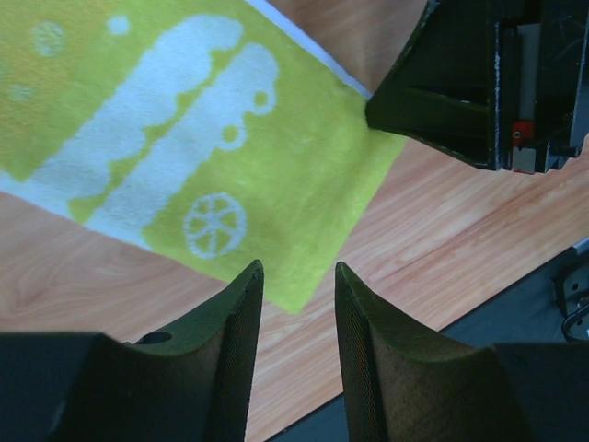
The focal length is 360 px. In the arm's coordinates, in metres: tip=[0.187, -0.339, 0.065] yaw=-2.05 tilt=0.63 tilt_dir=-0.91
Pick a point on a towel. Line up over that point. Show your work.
Towel: at (190, 129)
Going straight down, the gripper lands at: (272, 236)
Gap right in the picture ≈ -0.038 m
Gap up in the picture ≈ 0.056 m
Picture right, in the arm's axes = (cos(yaw), sin(yaw)) = (cos(-2.05), sin(-2.05)) = (-0.461, -0.887)
Picture up, in the arm's axes = (-sin(yaw), cos(yaw)) = (0.887, -0.461)
Move = gap right × picture right + gap up × picture up = -0.038 × (-0.461, -0.887) + 0.056 × (0.887, -0.461) = (0.067, 0.008) m
Goal = tip + move = (0.187, -0.339) + (0.067, 0.008) = (0.254, -0.331) m
Length of the move = √(0.067² + 0.008²) = 0.067 m
Lined up before the move (within 0.02 m)? 0.067 ≥ 0.02, so no
